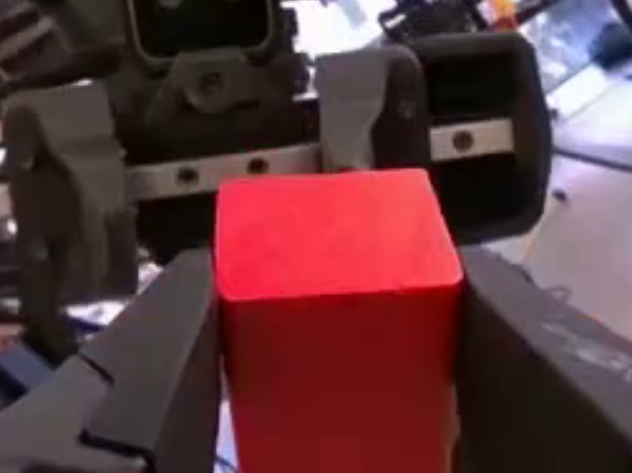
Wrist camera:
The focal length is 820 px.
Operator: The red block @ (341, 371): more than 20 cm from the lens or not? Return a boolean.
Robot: False
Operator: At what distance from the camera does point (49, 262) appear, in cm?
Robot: ~20.9 cm
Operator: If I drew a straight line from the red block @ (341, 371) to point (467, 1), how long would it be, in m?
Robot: ~4.444 m
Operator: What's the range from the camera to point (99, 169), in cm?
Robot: ~19.3 cm
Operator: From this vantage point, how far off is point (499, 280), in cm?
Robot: ~9.8 cm
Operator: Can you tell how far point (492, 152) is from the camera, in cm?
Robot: ~24.0 cm
